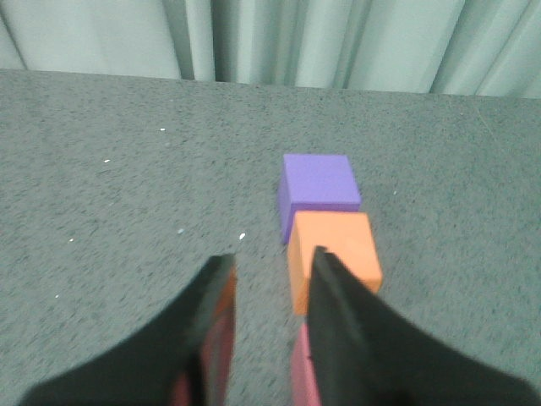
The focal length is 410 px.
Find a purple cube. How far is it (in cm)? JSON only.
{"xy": [316, 182], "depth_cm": 36.2}
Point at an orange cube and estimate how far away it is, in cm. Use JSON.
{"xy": [342, 232], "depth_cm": 32.5}
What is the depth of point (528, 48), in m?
0.55
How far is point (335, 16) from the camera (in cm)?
51.3
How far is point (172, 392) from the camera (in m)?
0.06
